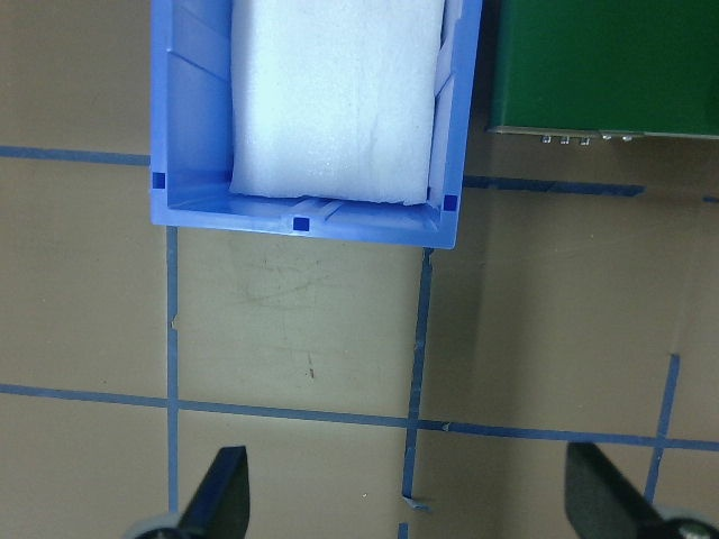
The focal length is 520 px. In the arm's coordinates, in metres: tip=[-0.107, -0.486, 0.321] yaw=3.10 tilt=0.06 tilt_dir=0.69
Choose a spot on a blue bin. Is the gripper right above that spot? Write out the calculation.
Blue bin: pixel (191, 163)
Spot straight below the gripper: (393, 279)
Offset right in the picture ≈ -0.144 m
Offset up in the picture ≈ 0.103 m
Picture right, in the arm's axes = (cos(yaw), sin(yaw)) = (cos(3.10), sin(3.10)) = (-0.999, 0.042)
Picture up, in the arm's axes = (-sin(yaw), cos(yaw)) = (-0.042, -0.999)
Move = offset right × picture right + offset up × picture up = -0.144 × (-0.999, 0.042) + 0.103 × (-0.042, -0.999) = (0.140, -0.109) m
Target = tip + move = (-0.107, -0.486) + (0.140, -0.109) = (0.033, -0.595) m
Distance to move = √(0.140² + (-0.109)²) = 0.177 m
Lined up (within 0.02 m)? 0.177 ≥ 0.02, so no
